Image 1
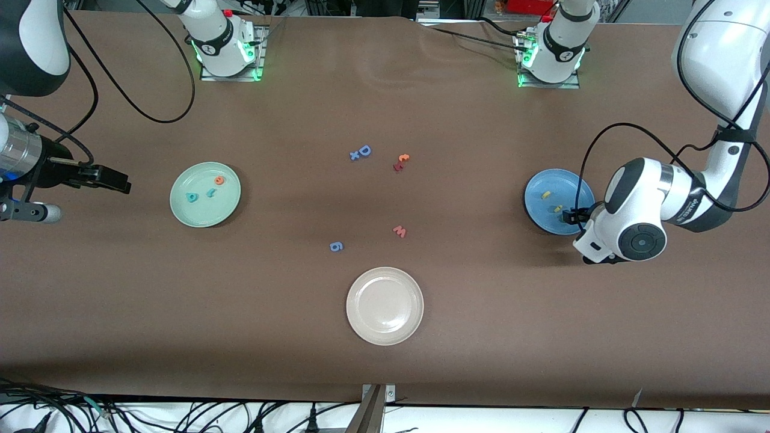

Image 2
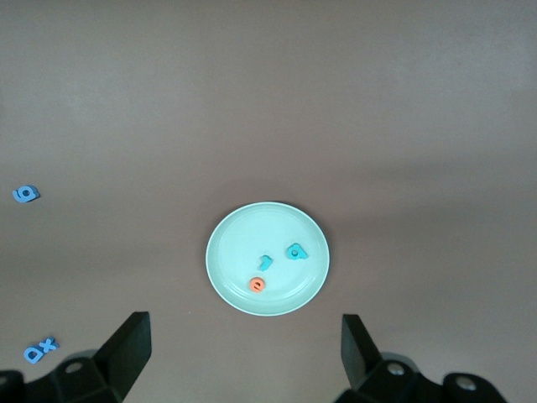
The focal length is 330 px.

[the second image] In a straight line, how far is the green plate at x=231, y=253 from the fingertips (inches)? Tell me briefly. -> About 15.0in from the green plate at x=231, y=253.
